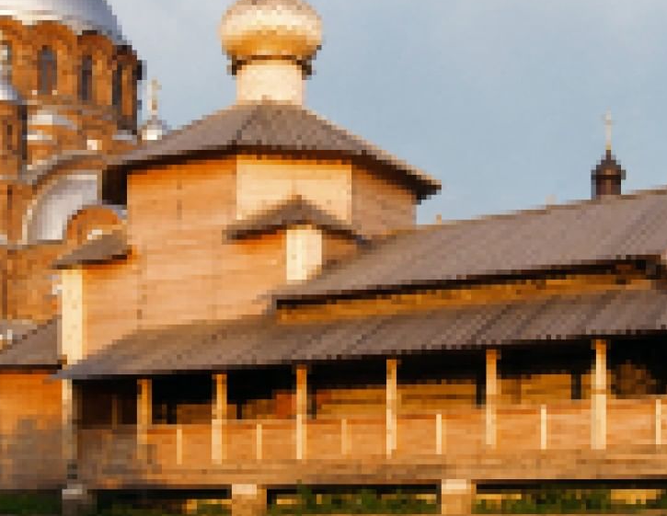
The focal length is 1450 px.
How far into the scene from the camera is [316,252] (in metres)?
25.0

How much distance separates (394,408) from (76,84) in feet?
130

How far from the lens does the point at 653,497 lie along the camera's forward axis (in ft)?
66.5

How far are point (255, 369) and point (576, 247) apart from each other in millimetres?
5945

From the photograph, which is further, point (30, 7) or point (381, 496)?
point (30, 7)

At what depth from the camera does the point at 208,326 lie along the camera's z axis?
2561 cm

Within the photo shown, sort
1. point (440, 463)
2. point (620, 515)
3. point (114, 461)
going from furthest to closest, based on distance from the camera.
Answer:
point (114, 461) > point (440, 463) > point (620, 515)

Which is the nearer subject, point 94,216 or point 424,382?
point 424,382

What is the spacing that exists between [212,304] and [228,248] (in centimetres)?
104

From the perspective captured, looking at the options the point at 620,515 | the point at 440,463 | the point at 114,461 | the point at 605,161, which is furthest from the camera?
the point at 605,161

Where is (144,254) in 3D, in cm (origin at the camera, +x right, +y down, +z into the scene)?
(-352, -7, 2708)

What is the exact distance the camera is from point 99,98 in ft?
195

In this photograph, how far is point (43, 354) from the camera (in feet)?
93.5

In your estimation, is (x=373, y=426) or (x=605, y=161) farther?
(x=605, y=161)

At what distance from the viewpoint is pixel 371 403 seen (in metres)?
24.4

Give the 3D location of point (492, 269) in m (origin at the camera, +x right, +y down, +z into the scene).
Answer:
(2.36, 0.17, 21.61)

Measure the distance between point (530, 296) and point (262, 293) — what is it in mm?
5571

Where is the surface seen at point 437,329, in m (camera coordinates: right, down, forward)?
(1.50, 1.03, 21.19)

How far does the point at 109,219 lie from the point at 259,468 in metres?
30.4

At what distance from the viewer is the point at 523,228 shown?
23.5 metres

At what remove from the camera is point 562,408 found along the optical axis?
2039 cm

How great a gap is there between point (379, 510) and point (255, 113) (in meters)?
9.61

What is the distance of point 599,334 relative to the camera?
19.1 metres
